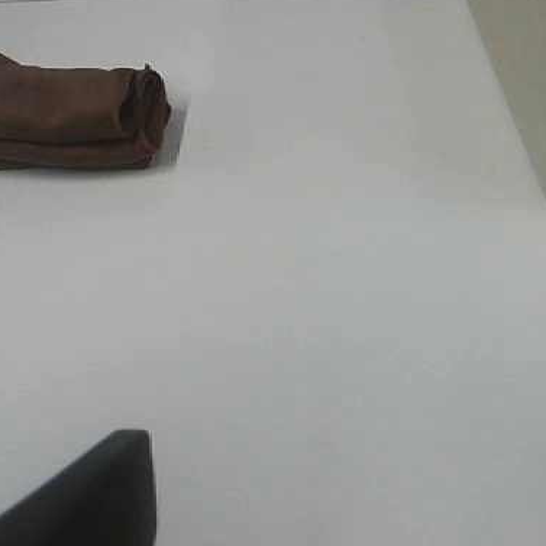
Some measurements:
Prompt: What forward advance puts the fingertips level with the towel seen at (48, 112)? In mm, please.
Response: Still 397mm.

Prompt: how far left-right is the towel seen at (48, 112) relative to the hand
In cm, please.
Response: 20.2cm to the left, more or less.

